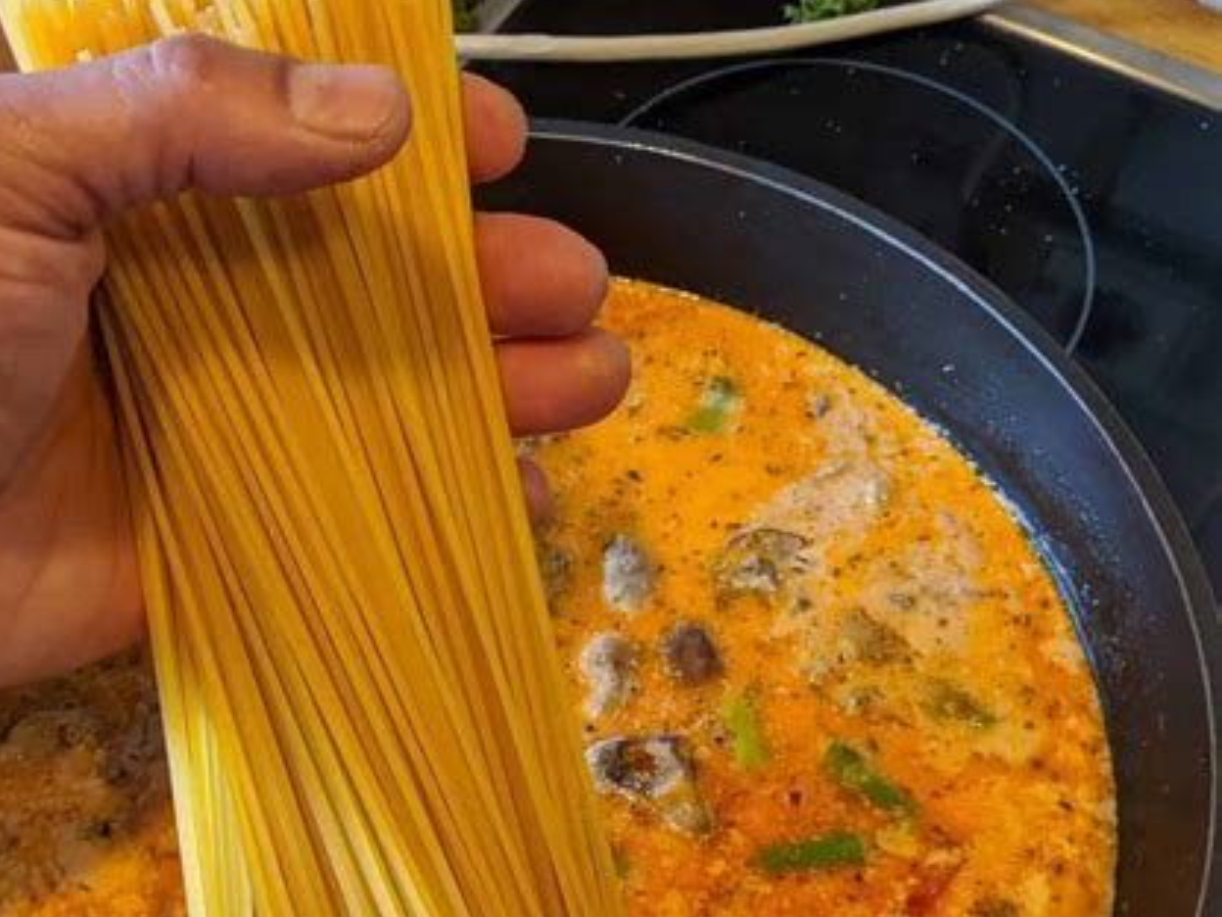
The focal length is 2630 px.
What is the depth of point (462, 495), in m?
0.541
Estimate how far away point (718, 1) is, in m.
0.722
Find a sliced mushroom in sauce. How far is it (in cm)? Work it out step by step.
Position in the image: (653, 780)
Edges: (591, 745), (712, 815)
Size in pixels = sqrt((712 - 591)^2 + (815 - 745)^2) = 140 px
Physical size: about 3.2 cm
Distance from the camera = focal length * physical size / size in pixels = 2630 * 3.2 / 140 = 60.1 cm
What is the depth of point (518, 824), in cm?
54.4
